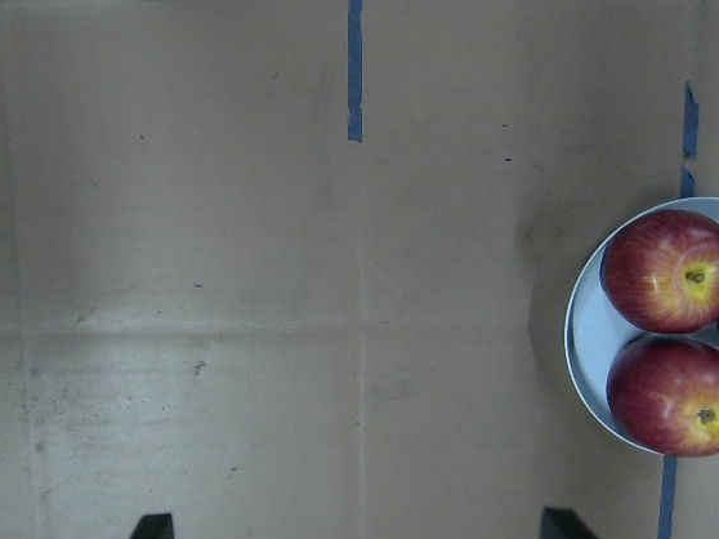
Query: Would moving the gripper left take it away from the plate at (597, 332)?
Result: yep
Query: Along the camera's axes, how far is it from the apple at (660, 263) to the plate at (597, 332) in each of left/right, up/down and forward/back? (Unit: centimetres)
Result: 0.7 centimeters left / 4.4 centimeters down / 6.6 centimeters forward
